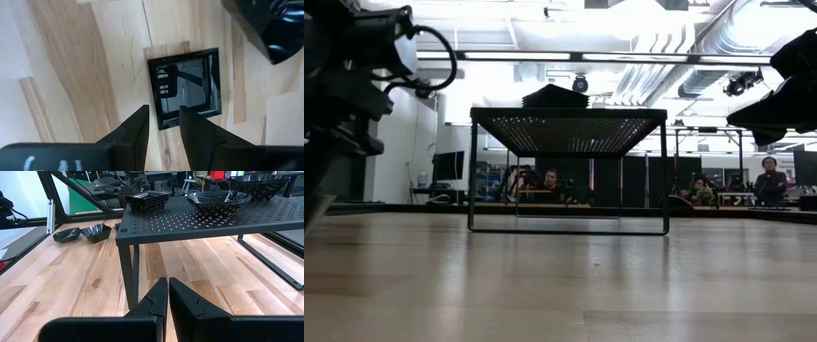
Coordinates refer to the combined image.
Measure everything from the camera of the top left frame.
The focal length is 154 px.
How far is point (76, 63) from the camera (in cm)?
12.5
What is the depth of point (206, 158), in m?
0.067
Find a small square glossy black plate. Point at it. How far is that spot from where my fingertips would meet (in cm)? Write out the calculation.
Where the fingertips would meet: at (167, 113), depth ≈ 11.0 cm
Small square glossy black plate: at (190, 85), depth ≈ 15.0 cm
Ahead = object depth − fingertip depth = 15.0 − 11.0 = 4.0 cm
Right of the fingertips ≈ 2.6 cm
Down from the fingertips ≈ -2.0 cm
Total distance = √(ahead² + right² + down²) = √(4.0² + 2.6² + (-2.0)²) = 5.2 cm
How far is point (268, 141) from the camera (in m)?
0.190
